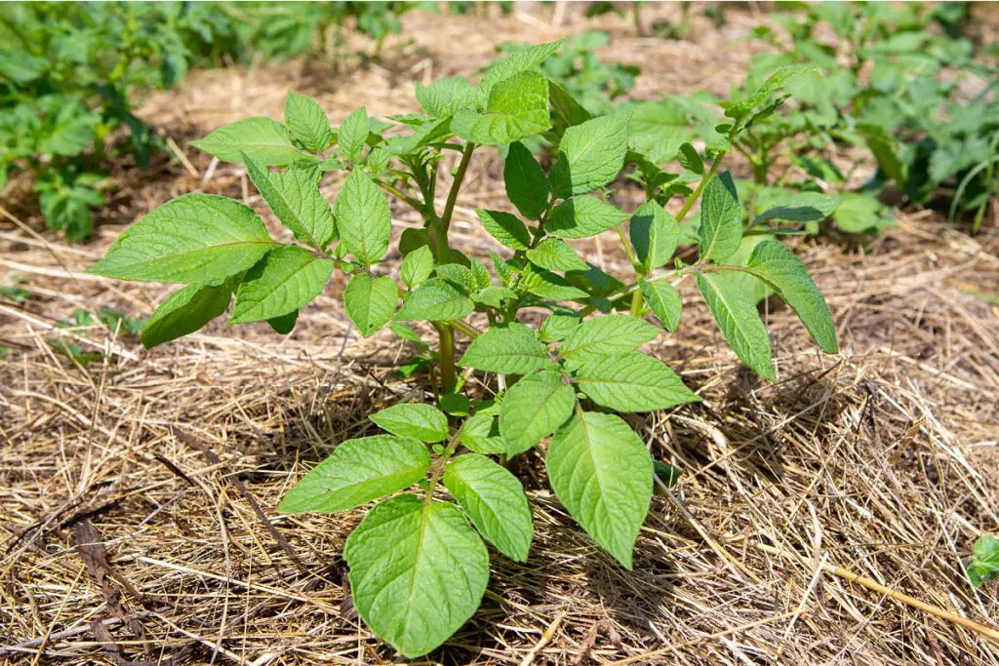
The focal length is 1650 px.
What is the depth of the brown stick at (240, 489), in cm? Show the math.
Endpoints: (173, 426), (307, 570)
True size ≈ 10.4 cm
Size in the image = sqrt((307 - 173)^2 + (570 - 426)^2) = 197 px
Depth = focal length * true size / size in the image = 1650 * 10.4 / 197 = 87.1 cm
